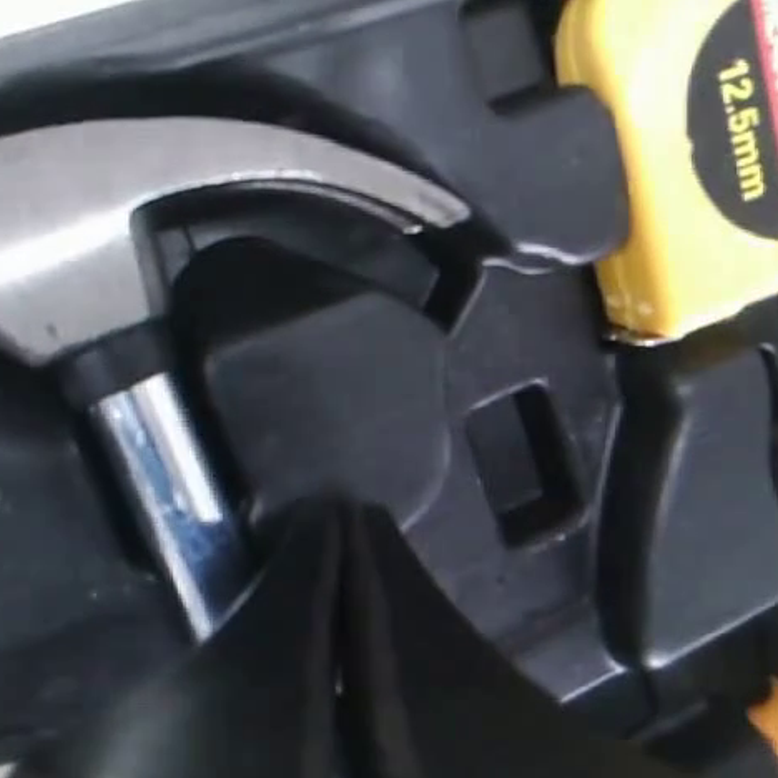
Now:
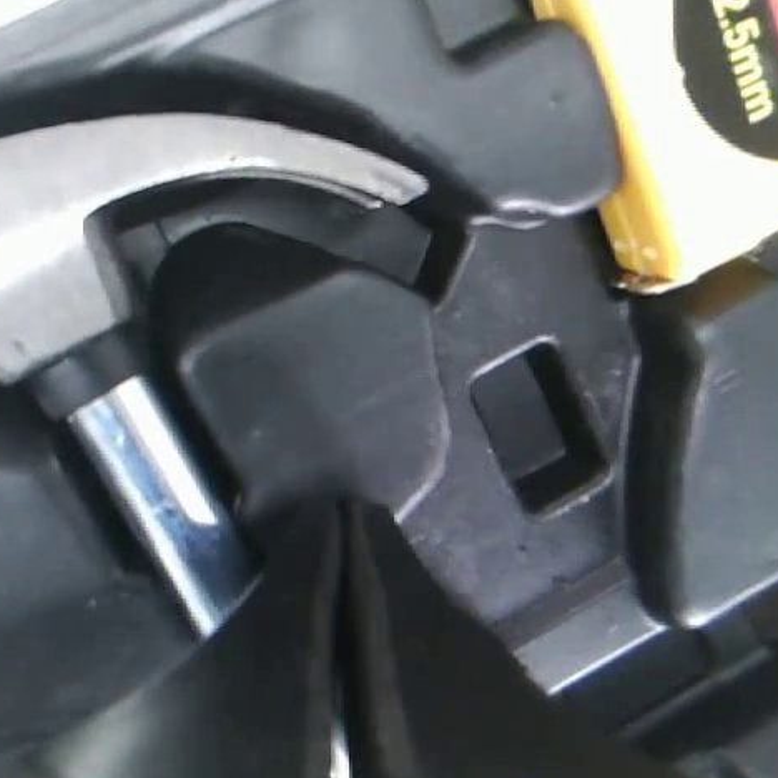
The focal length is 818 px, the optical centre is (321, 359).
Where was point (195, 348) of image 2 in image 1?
[221, 350]
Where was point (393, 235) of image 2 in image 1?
[404, 268]
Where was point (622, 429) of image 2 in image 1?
[600, 474]
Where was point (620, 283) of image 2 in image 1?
[611, 335]
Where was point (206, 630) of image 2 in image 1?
[204, 630]
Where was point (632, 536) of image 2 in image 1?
[602, 576]
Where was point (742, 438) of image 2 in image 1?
[711, 489]
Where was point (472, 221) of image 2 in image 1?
[484, 262]
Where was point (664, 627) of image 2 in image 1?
[623, 669]
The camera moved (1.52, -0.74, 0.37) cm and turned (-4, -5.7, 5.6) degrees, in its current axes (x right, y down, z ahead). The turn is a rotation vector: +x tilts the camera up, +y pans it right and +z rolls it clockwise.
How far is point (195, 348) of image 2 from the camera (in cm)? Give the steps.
Same point in image 1: (221, 350)
Lens distortion: small
Corrected for the turn = (221, 350) rotated by (4, 5.7, -5.6) degrees = (299, 299)
Disparity in x = 299 - 195 = 104 px
Pixels from centre = 299 - 321 = -22 px
Depth = (focal length * move right - pixels from centre * move ahead) / disparity = (818 * 1.52 - (-22) * 0.37) / 104 = (1243.36 - (-8.14)) / 104 = 1251.5 / 104 = 12.0 cm
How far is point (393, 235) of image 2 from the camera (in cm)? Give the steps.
Same point in image 1: (404, 268)
Lens distortion: small
Corrected for the turn = (404, 268) rotated by (4, 5.7, -5.6) degrees = (476, 196)
Disparity in x = 476 - 393 = 83 px
Pixels from centre = 476 - 321 = 155 px
Depth = (focal length * move right - pixels from centre * move ahead) / disparity = (818 * 1.52 - 155 * 0.37) / 83 = (1243.36 - 57.35) / 83 = 1186.01 / 83 = 14.3 cm
